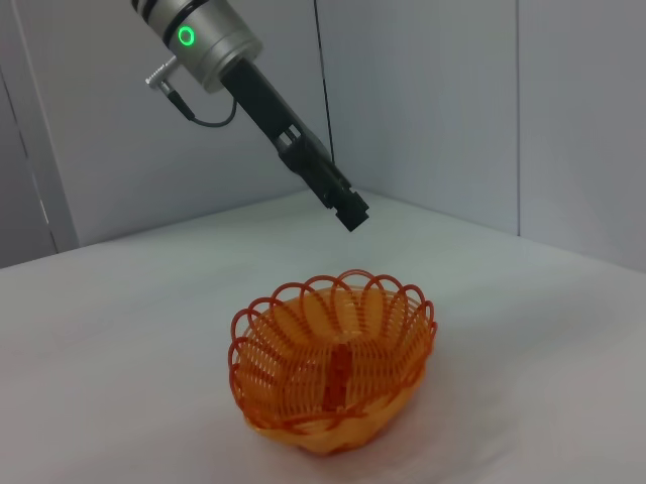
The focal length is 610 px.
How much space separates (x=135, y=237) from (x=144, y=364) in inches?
14.99

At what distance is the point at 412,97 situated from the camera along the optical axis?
28.95 inches

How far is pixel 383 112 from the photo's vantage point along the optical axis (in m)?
0.800

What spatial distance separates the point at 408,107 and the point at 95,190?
413mm

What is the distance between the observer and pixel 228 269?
0.657m

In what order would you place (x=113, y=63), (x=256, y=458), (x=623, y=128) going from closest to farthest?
1. (x=256, y=458)
2. (x=623, y=128)
3. (x=113, y=63)

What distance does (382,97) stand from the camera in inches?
31.20

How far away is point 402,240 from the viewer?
674 mm

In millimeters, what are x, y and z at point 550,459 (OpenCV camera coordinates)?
(116, 114, 324)

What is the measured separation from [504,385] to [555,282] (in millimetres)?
166

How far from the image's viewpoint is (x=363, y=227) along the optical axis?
0.736 meters

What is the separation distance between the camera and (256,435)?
0.375m

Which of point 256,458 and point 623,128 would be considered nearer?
point 256,458

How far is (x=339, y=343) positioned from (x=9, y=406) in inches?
9.55

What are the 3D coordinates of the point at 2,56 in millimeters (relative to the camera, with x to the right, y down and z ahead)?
(-412, -235, 777)

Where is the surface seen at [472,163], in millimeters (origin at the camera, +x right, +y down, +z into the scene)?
(157, -87, 671)

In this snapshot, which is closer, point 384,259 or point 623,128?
point 623,128

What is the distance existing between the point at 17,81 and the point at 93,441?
0.558 m

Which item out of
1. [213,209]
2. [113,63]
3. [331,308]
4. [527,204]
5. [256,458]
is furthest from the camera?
[213,209]

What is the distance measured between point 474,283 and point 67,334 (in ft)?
1.200

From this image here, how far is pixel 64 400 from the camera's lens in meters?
0.441

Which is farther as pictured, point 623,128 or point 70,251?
point 70,251

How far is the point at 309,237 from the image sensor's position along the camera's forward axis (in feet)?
2.392
